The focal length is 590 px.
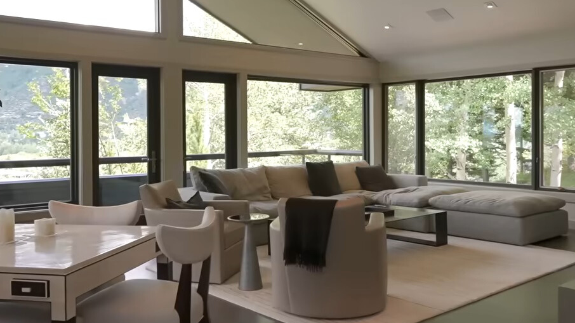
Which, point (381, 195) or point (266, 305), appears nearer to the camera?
point (266, 305)

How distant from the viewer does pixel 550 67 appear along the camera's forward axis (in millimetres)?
7747

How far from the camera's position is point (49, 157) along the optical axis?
6343mm

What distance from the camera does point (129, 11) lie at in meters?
6.91

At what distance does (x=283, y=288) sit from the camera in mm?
4155

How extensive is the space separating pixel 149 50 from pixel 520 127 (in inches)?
197

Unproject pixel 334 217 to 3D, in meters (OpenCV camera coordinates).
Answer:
(0.30, 0.35, 3.88)

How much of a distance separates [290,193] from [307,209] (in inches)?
137

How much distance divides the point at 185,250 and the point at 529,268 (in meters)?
3.86

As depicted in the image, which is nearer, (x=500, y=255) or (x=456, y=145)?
(x=500, y=255)

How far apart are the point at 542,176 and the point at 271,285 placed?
4.86m

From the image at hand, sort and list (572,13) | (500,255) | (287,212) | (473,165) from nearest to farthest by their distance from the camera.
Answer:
(287,212)
(500,255)
(572,13)
(473,165)

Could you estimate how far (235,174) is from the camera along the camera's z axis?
692cm

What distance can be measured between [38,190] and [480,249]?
466 cm

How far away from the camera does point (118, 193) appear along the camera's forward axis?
22.6 ft

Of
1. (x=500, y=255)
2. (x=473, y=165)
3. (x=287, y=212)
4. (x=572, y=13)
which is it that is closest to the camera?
(x=287, y=212)

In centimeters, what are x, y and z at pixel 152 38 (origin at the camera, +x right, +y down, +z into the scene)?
(-163, -148, 701)

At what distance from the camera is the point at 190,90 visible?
7.54 meters

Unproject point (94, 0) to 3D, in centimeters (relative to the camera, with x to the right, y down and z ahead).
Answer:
(-220, -184, 660)

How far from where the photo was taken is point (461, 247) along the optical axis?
634cm

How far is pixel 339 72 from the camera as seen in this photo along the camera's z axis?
917cm

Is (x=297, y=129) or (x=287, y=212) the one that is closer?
(x=287, y=212)

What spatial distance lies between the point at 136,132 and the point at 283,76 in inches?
94.0
